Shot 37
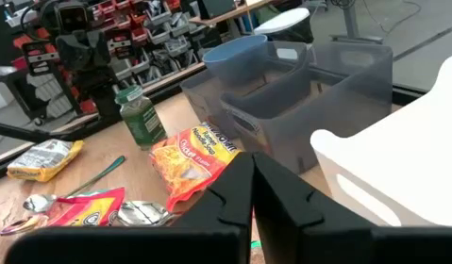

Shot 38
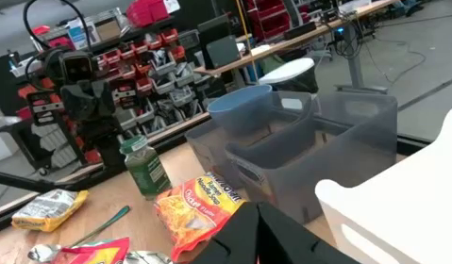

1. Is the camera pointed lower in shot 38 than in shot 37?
No.
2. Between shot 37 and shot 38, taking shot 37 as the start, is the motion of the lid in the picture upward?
No.
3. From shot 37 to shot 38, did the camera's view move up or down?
Up.
